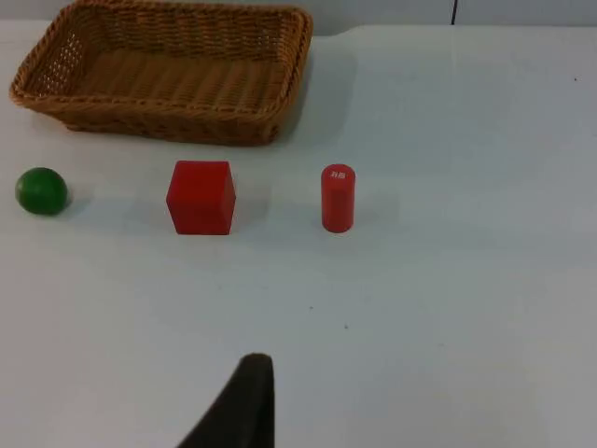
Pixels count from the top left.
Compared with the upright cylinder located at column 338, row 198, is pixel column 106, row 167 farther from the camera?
Yep.
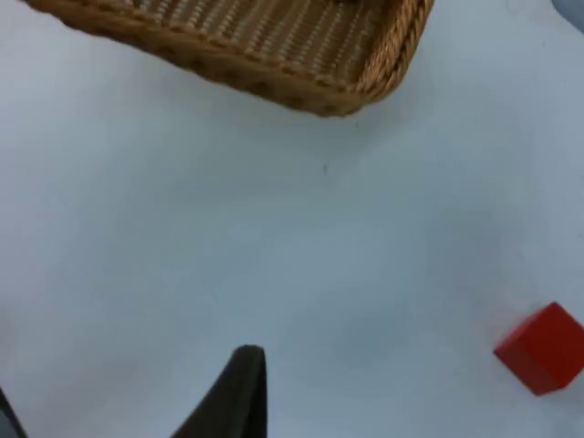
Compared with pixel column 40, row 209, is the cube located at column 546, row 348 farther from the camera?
Nope.
